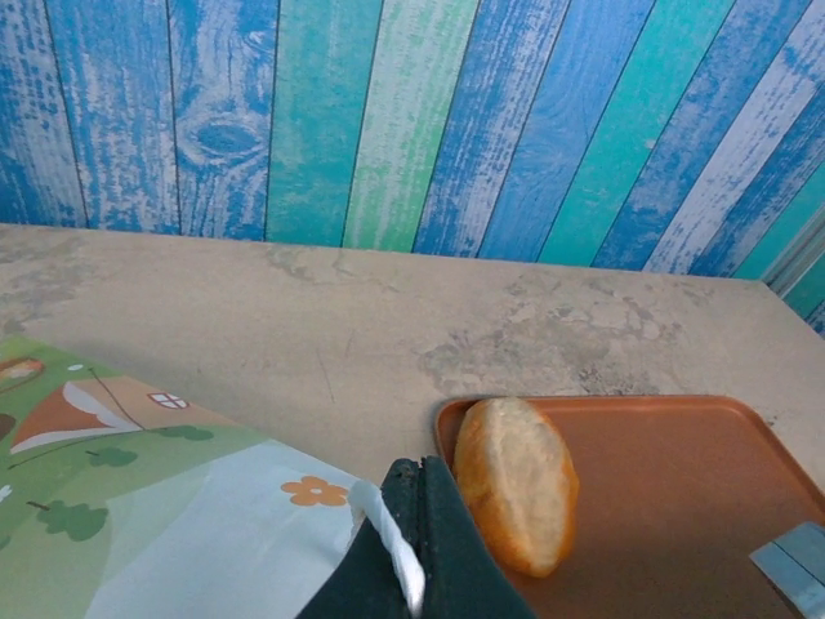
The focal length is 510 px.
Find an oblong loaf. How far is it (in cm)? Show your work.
Pixel: (516, 480)
Edges: (478, 401), (560, 561)
Span in the image = sqrt((560 - 478)^2 + (561 - 401)^2) = 180 px
True span: about 13.1 cm
Depth = focal length * true span / span in the image = 510 * 13.1 / 180 = 37.1 cm
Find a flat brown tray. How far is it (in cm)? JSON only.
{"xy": [670, 516], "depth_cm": 43.4}
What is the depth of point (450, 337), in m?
0.545
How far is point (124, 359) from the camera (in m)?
0.428
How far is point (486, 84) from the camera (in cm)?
55.0
